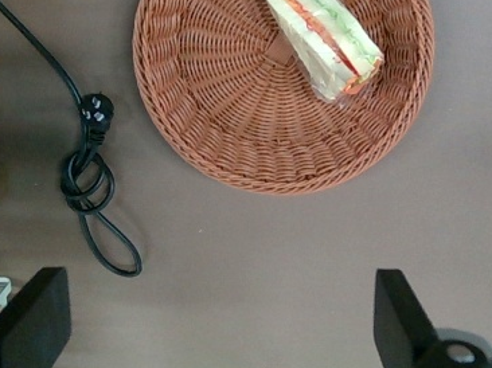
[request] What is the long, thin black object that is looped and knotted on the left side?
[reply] It is a power cord with a plug.
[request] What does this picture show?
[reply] A wrapped sandwich sits in a round woven basket on a plain greyish surface, with a knotted black power cord to the left and dark gripper fingers at the bottom corners.
[request] Should you shift left or right to be lined up with the sandwich near 320,30?
[reply] It's right for the sandwich near 320,30.
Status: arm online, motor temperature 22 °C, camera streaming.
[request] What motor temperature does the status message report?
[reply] 22 °C
[request] By how much should the gripper move forward to bring its tips level with the sandwich near 320,30? Round it.
[reply] Looks like 12 inches.
